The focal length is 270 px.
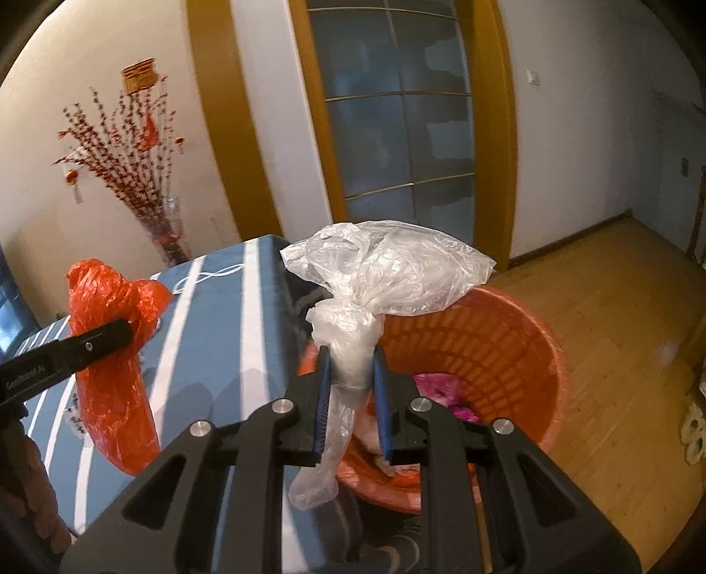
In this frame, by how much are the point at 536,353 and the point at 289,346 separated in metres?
0.29

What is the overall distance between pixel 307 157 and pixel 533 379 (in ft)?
3.08

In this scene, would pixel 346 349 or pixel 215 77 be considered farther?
pixel 215 77

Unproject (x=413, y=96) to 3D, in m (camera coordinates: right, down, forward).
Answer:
(0.322, -0.990, 1.114)

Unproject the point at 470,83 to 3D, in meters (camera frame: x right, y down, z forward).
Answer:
(0.677, -1.166, 1.101)

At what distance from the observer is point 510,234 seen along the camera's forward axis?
138.4 cm

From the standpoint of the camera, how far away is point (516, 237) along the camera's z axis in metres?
1.44

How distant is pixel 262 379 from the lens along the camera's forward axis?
0.26 metres

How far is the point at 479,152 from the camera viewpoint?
1.31 meters

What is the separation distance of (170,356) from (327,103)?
3.982ft

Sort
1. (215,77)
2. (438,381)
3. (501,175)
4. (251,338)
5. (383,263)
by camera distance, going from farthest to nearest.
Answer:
(501,175), (215,77), (438,381), (251,338), (383,263)

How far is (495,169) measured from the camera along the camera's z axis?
125.6cm

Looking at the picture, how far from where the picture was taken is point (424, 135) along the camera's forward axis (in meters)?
1.25

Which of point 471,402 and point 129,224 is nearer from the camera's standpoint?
point 471,402

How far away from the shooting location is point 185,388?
0.827 feet

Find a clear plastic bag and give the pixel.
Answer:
(388, 270)

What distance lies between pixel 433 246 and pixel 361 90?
128.1 centimetres

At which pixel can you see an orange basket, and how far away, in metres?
(521, 336), 0.280 metres

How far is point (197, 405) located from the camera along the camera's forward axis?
232 mm
